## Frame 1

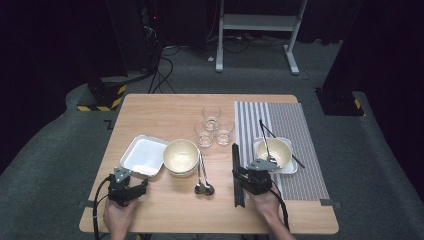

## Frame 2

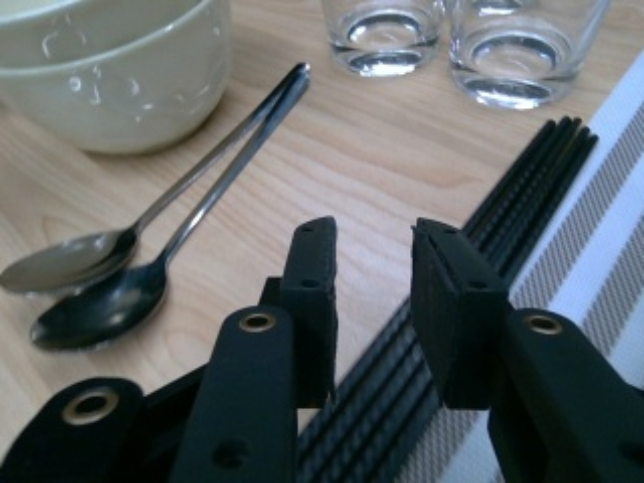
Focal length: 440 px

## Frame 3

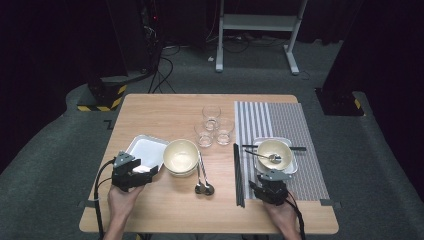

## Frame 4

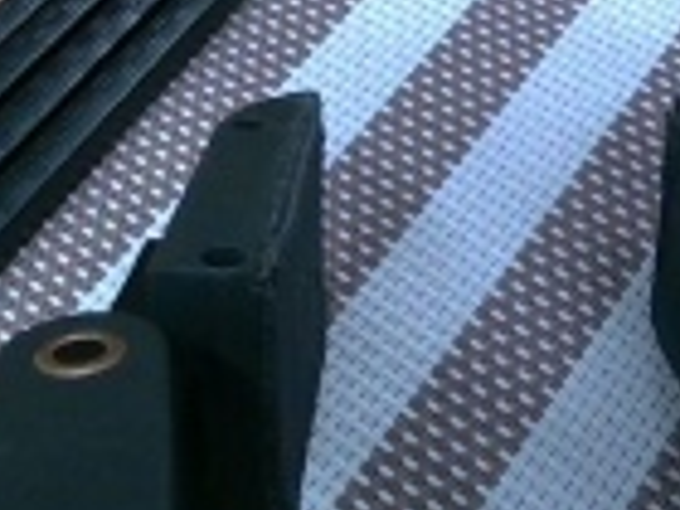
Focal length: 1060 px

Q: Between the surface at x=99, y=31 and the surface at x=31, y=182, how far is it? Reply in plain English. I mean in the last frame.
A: The straight-line distance between the surface at x=31, y=182 and the surface at x=99, y=31 is 2.1cm.
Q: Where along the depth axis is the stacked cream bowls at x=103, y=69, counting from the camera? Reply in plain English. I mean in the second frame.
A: The z-distance from the camera to the stacked cream bowls at x=103, y=69 is 16.6cm.
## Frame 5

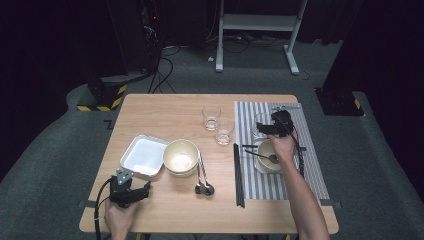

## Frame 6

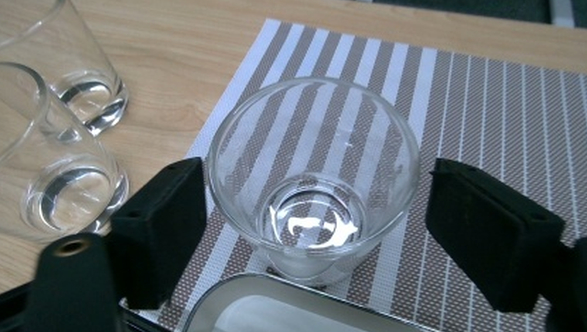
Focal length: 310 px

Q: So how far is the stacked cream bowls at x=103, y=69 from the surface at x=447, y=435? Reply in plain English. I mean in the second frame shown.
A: The distance from the stacked cream bowls at x=103, y=69 to the surface at x=447, y=435 is 17.5cm.
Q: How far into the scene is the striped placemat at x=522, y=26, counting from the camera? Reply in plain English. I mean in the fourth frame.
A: The z-distance from the camera to the striped placemat at x=522, y=26 is 12.5cm.
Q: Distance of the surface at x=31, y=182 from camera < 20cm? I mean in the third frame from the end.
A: yes
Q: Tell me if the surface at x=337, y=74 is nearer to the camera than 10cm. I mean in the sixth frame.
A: no
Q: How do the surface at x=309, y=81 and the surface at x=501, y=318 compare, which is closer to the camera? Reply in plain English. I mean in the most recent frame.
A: Between the surface at x=309, y=81 and the surface at x=501, y=318, the one closer to the camera is the surface at x=309, y=81.
